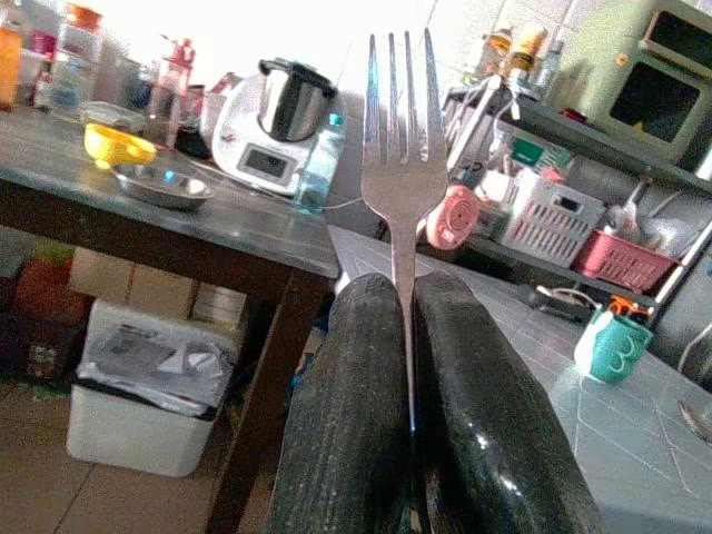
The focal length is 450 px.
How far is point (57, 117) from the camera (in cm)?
104.5
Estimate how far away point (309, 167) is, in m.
1.004
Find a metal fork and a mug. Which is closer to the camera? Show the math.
Metal fork: at (404, 184), depth ~ 11.9 cm
Mug: at (614, 342), depth ~ 65.1 cm
Comparison: 11.9 < 65.1
Closer to the camera: metal fork
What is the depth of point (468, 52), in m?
1.352
